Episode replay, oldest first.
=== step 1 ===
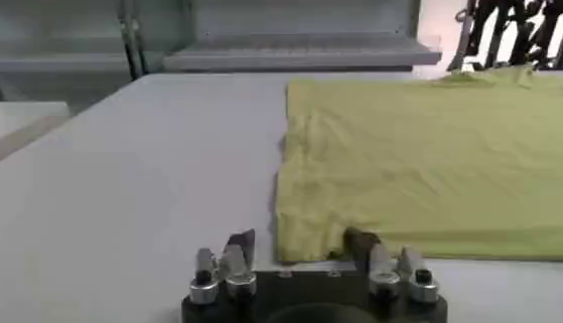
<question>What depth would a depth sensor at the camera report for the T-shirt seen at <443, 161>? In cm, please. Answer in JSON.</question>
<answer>{"answer_cm": 31.1}</answer>
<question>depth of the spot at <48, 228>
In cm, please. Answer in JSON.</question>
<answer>{"answer_cm": 24.3}</answer>
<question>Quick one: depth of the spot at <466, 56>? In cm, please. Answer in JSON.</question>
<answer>{"answer_cm": 132.3}</answer>
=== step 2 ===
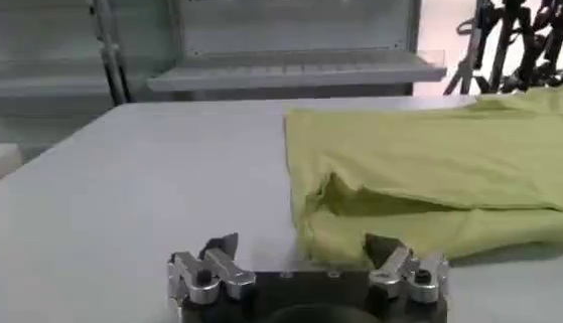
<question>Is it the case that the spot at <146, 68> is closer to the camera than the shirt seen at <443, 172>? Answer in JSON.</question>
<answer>{"answer": false}</answer>
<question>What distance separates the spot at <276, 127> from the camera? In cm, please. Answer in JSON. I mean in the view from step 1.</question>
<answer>{"answer_cm": 40.1}</answer>
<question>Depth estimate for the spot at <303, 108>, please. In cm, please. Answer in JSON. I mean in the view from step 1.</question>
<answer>{"answer_cm": 44.7}</answer>
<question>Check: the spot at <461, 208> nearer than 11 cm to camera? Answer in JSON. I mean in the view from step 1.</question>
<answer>{"answer": false}</answer>
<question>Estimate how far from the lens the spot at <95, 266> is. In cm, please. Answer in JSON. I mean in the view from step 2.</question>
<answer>{"answer_cm": 22.2}</answer>
